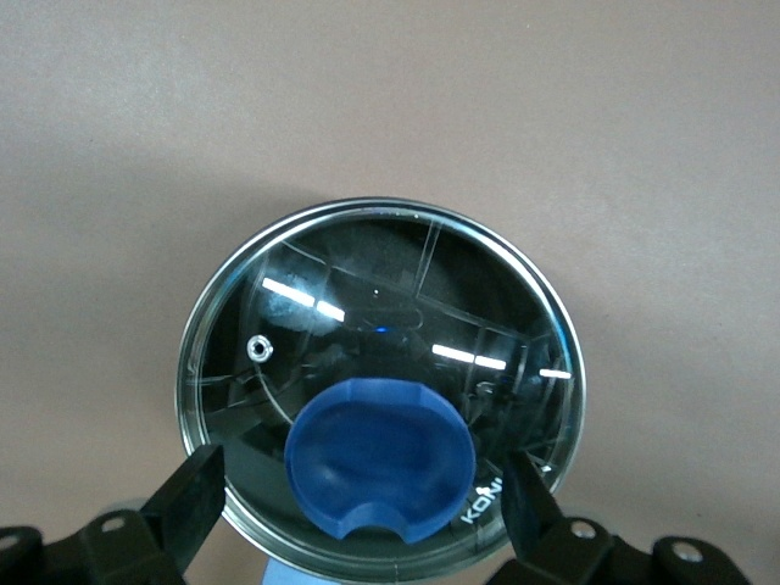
sideways offset the lid at 383,297 vs gripper
Report lengths in meters. Answer: 0.006 metres right
How far is the lid at 383,297 from where the picture was taken (meters)? Answer: roughly 0.205 metres
Homework: in the wrist camera image, how far above or below the gripper axis is the lid at 383,297 (meters)? Answer: 0.058 metres up
